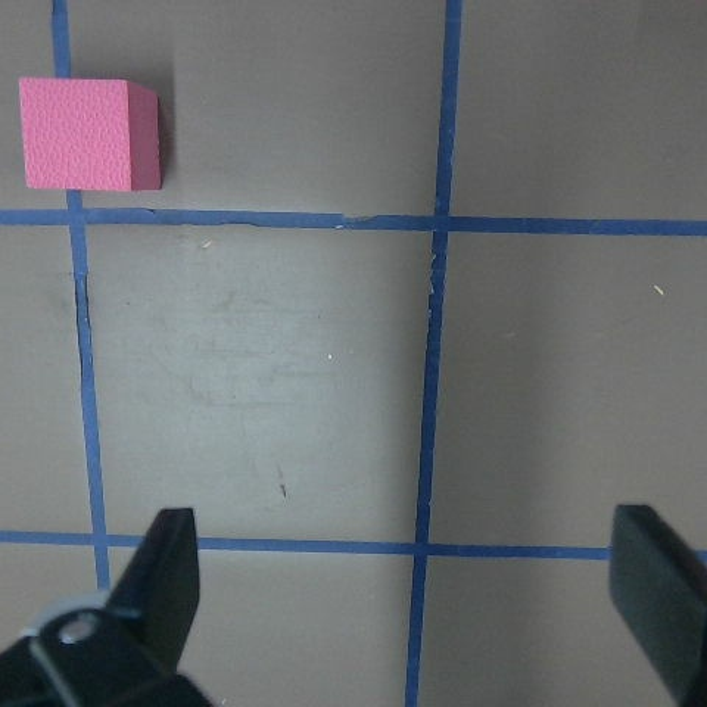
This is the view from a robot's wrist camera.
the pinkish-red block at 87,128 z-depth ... 381 millimeters
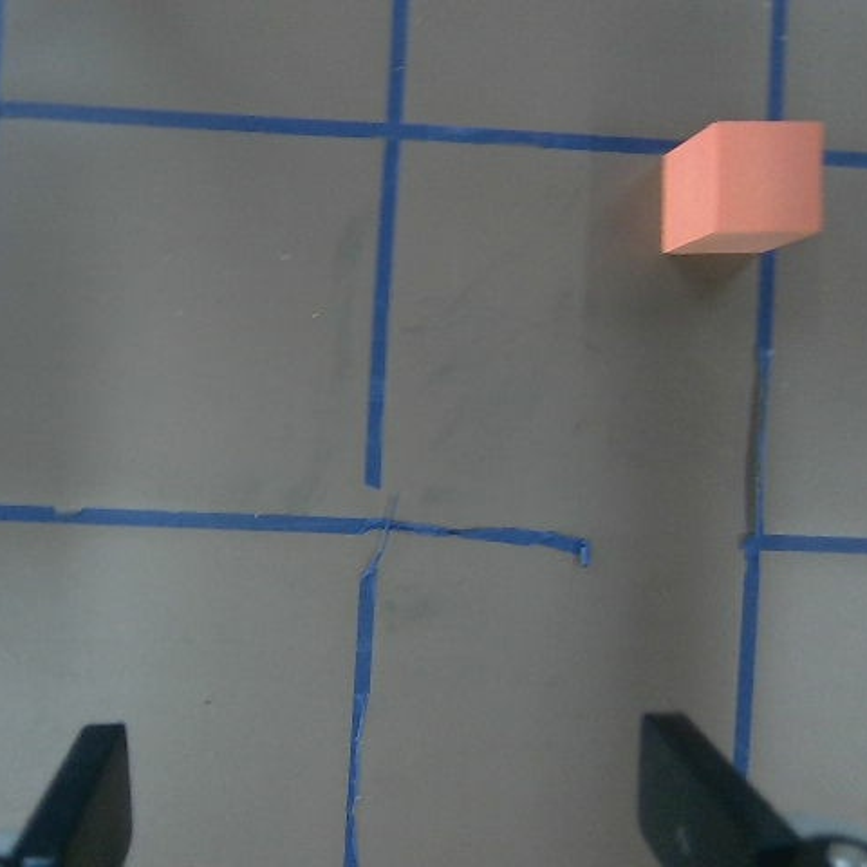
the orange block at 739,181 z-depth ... 453 millimeters
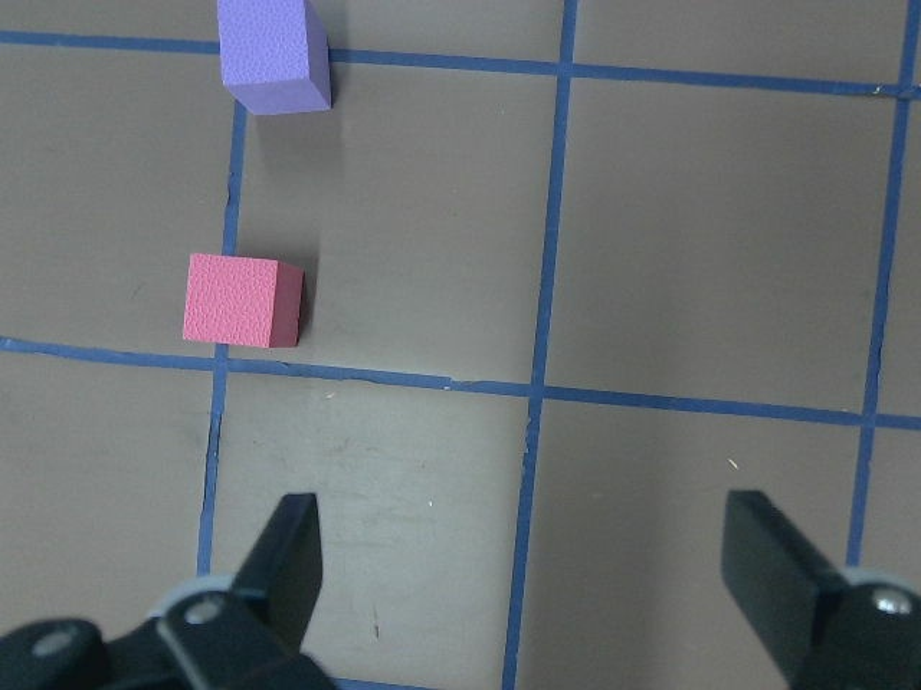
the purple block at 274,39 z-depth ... 439 millimeters
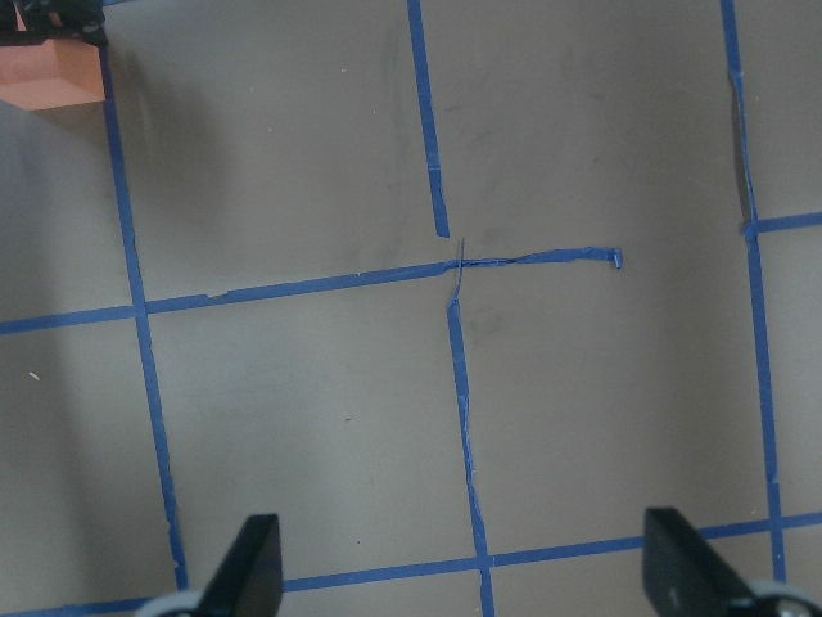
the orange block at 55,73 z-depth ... 400 millimeters
